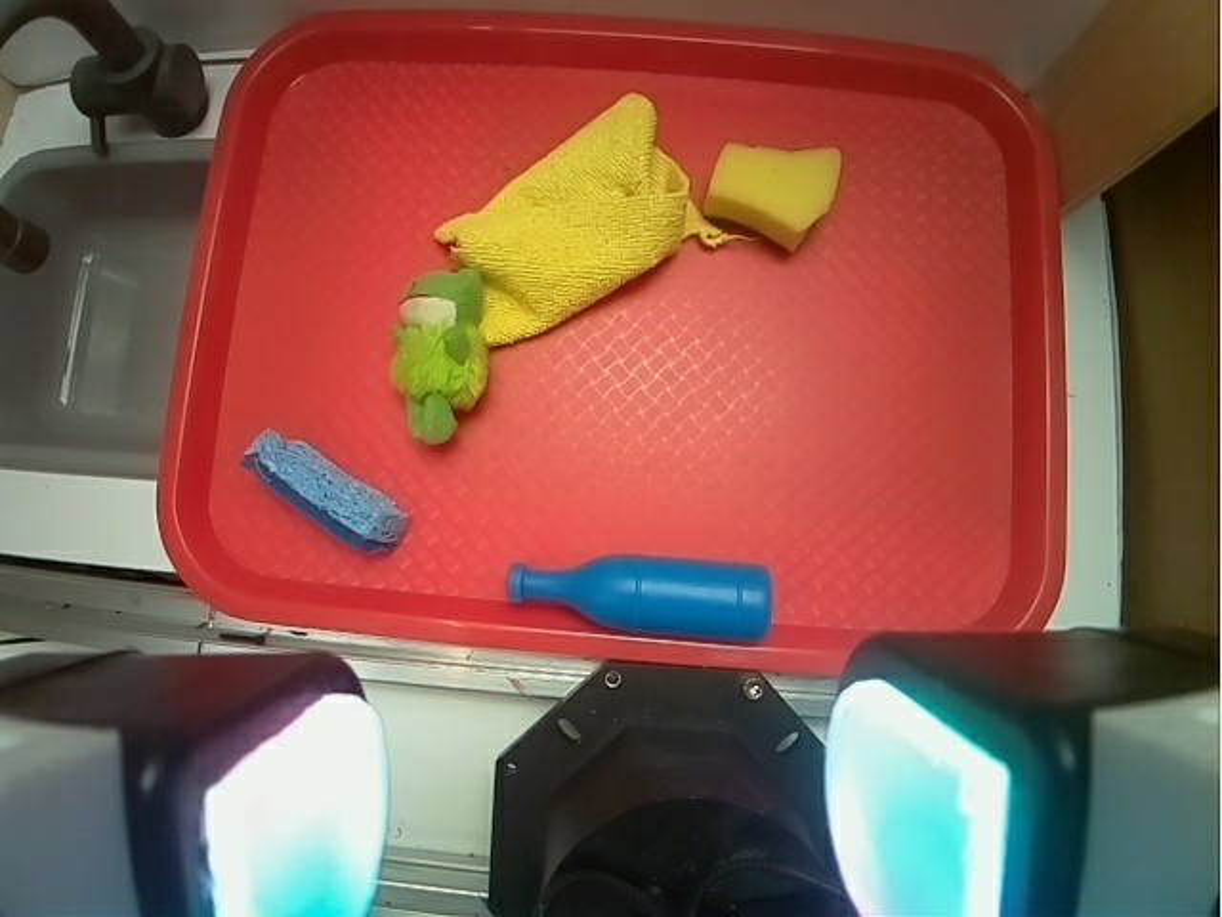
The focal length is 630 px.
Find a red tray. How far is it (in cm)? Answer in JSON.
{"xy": [898, 459], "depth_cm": 29.2}
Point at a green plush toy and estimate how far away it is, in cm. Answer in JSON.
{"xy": [440, 354], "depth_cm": 27.2}
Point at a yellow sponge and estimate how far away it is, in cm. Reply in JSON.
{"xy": [772, 191], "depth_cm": 28.4}
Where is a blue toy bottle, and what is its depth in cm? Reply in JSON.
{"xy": [650, 595], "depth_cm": 26.2}
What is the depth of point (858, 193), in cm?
30.5
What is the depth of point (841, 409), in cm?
29.4
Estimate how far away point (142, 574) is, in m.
0.305
